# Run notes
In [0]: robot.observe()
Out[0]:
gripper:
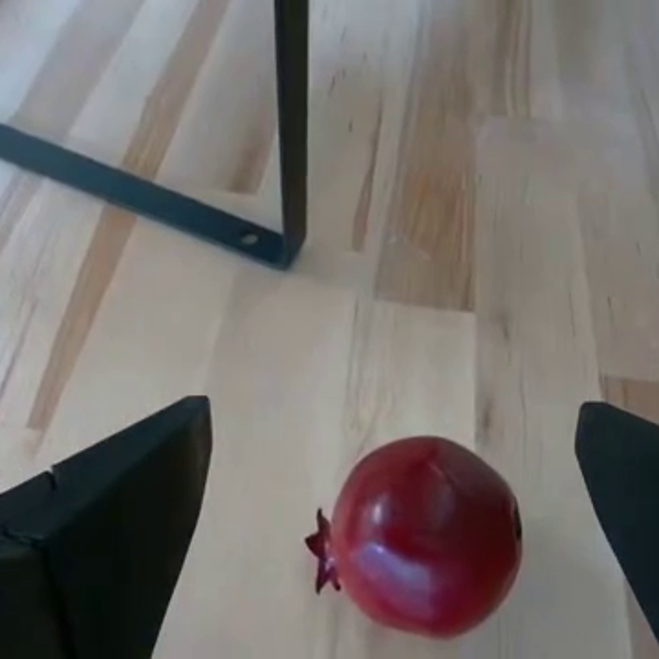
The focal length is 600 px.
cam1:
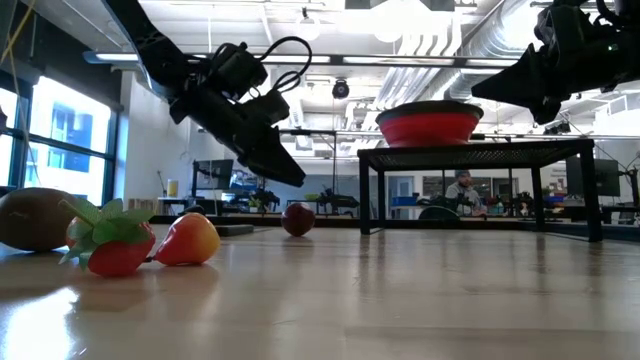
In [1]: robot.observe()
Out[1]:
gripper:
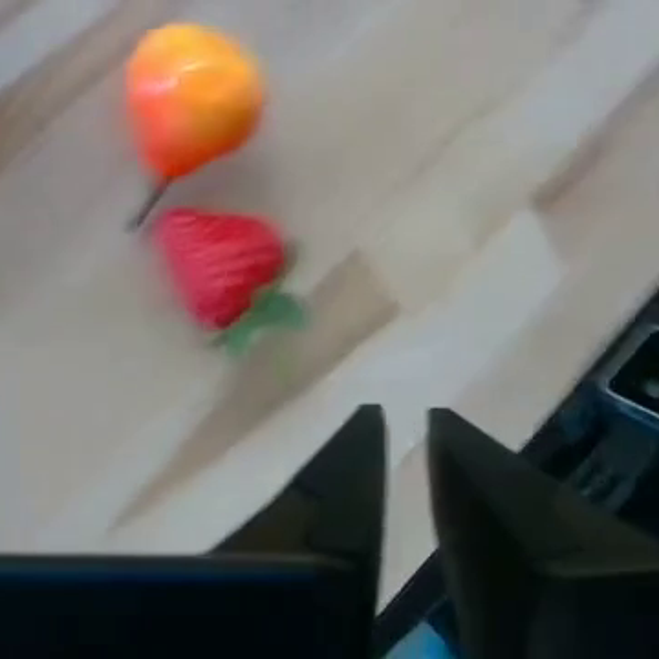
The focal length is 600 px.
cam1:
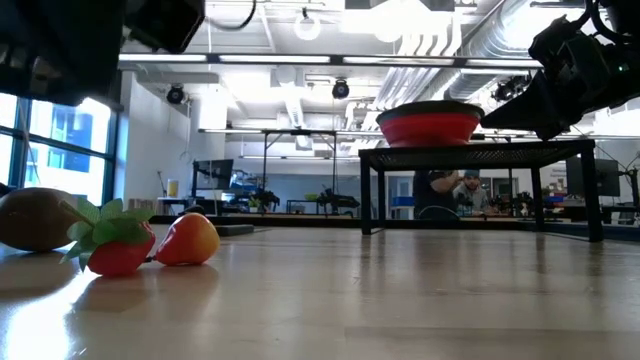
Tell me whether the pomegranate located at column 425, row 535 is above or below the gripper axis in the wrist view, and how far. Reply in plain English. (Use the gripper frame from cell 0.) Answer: It's 1.3 inches down.
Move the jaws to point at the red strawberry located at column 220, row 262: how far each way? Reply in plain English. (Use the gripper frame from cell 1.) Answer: It needs 1.6 inches to the left and 0.9 inches up.
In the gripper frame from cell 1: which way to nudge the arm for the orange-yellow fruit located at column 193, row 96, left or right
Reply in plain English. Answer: Left, that's it.
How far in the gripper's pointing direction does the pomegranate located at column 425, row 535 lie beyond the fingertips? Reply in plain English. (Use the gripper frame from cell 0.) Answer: That'd be 0.6 inches.
